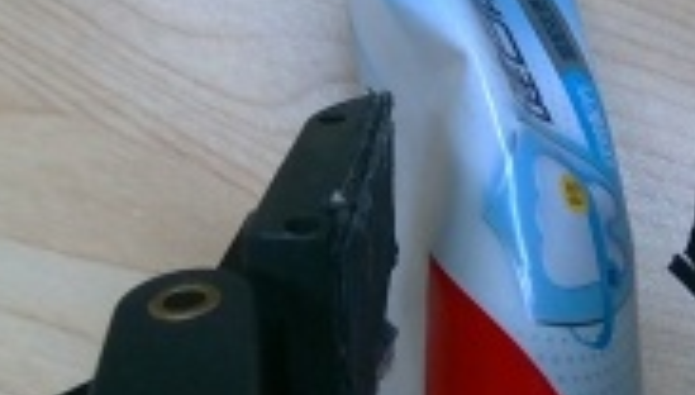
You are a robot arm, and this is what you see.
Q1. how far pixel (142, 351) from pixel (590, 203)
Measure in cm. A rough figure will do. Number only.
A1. 5

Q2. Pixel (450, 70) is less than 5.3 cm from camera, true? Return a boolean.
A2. False

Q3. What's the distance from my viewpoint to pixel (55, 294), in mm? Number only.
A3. 142

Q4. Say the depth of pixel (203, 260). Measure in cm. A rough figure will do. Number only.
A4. 14

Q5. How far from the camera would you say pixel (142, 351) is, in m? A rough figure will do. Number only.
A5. 0.07

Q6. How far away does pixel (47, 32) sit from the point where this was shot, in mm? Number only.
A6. 154

